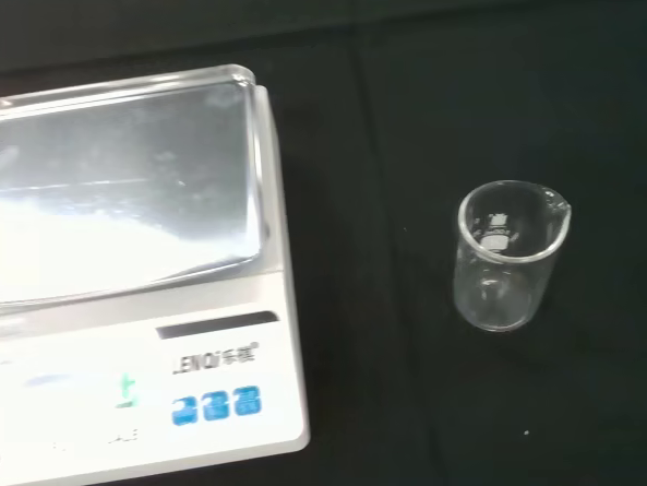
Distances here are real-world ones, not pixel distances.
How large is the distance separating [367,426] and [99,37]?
0.42 metres

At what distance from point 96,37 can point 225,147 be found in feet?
0.87

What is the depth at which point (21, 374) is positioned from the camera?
34.1 centimetres

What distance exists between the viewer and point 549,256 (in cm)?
32.2

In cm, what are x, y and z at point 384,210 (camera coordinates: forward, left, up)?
(44.2, -4.1, 2.2)

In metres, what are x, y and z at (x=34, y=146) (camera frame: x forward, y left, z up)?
(0.406, 0.174, 0.058)

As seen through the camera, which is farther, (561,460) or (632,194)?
(632,194)

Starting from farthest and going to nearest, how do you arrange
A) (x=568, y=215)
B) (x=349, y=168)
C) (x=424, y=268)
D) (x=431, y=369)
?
(x=349, y=168) → (x=424, y=268) → (x=431, y=369) → (x=568, y=215)

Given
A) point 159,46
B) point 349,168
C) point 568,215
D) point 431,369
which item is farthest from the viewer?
point 159,46

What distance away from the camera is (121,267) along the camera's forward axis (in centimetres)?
34.9

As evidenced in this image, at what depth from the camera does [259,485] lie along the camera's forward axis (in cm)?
34.1

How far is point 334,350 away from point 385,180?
5.23 inches

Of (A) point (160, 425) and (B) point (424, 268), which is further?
(B) point (424, 268)

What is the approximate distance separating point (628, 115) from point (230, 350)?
329 millimetres

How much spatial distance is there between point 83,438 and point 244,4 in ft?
1.32

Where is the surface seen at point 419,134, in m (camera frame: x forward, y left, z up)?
(0.480, -0.069, 0.078)

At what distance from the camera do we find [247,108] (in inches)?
16.01

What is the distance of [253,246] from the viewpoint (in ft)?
1.13

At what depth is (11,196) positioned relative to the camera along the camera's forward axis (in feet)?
1.26

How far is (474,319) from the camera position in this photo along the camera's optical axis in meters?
0.38

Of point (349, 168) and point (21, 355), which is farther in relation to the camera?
point (349, 168)

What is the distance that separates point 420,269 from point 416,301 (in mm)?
24

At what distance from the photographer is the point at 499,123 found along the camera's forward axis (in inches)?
18.90
